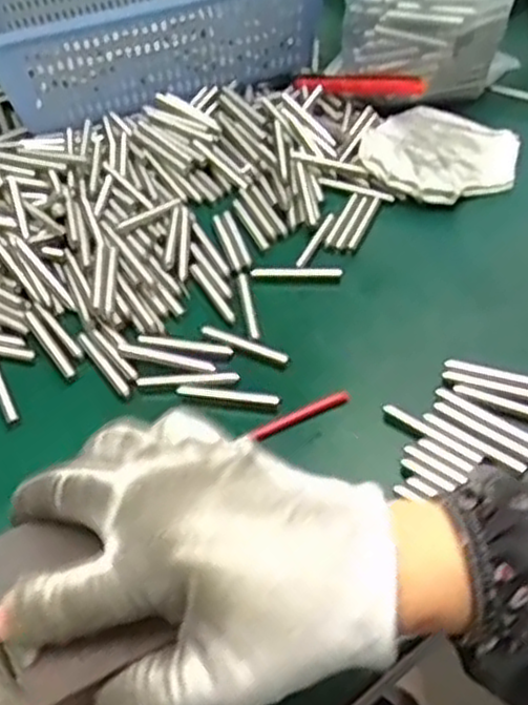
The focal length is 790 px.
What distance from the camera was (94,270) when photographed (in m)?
0.503

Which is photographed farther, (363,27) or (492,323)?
(363,27)

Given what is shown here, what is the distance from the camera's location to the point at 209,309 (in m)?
0.499

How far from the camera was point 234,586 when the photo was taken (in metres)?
0.258

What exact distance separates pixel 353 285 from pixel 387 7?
0.240 meters

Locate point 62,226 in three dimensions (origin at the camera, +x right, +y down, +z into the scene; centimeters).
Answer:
(-13.6, -8.5, 52.6)

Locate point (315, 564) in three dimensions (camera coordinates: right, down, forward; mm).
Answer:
(17, 70, 264)

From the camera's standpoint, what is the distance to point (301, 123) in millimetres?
605

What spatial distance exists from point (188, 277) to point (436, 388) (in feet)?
0.581

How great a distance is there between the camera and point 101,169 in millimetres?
574

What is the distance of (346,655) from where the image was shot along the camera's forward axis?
26.0cm

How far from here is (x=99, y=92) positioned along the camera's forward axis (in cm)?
69.6

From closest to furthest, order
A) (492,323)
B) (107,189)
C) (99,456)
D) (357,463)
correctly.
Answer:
(99,456) → (357,463) → (492,323) → (107,189)

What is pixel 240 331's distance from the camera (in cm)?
48.8

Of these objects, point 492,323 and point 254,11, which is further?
point 254,11

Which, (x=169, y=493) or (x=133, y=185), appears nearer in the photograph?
(x=169, y=493)

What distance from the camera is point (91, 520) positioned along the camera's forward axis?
0.281 meters

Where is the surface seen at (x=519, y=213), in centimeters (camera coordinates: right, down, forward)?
(17.9, -9.7, 55.0)

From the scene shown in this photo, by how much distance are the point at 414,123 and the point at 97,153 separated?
0.822 ft

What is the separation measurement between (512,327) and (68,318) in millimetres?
277

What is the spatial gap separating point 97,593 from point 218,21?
1.860 ft

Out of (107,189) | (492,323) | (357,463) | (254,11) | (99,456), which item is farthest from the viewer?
(254,11)

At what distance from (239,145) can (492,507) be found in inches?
15.66
